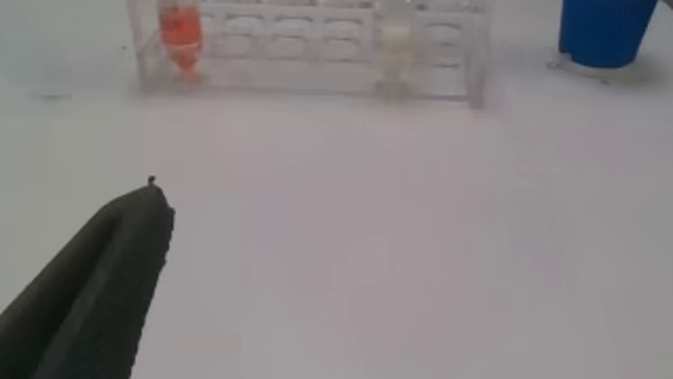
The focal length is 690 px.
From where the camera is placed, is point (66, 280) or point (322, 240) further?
point (322, 240)

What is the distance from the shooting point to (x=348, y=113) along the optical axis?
0.468 meters

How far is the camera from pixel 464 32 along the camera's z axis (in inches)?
18.57

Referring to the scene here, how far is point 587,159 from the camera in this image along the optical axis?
422mm

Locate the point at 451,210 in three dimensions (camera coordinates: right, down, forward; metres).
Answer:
(0.064, 0.012, 0.378)

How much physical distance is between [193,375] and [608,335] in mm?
183

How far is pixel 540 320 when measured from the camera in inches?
12.10

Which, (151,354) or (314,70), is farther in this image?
(314,70)

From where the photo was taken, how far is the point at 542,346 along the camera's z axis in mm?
295

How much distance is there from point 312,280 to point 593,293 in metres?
0.136

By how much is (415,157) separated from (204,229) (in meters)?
0.138

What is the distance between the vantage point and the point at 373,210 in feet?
1.241

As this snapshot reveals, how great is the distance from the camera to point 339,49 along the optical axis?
1.582 ft

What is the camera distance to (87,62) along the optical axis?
1.745 ft

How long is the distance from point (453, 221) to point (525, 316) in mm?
77

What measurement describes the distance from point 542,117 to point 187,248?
25.6cm

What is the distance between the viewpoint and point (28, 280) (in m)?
0.334

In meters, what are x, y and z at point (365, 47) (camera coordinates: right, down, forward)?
(0.020, -0.096, 0.478)

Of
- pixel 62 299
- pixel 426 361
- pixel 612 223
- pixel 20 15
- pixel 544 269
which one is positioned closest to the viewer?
pixel 62 299

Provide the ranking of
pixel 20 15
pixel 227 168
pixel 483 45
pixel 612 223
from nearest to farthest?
pixel 612 223, pixel 227 168, pixel 483 45, pixel 20 15

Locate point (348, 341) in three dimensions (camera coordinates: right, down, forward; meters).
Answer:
(0.005, 0.067, 0.298)

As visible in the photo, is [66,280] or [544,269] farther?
[544,269]

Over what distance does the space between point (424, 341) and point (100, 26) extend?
41.8 centimetres
